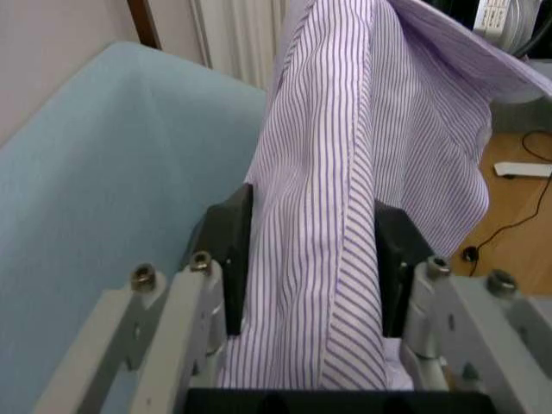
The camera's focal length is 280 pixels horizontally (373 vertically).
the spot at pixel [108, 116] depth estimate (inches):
20.1
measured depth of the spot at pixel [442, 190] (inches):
7.6
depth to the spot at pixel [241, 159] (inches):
27.4
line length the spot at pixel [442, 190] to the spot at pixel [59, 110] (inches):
21.8
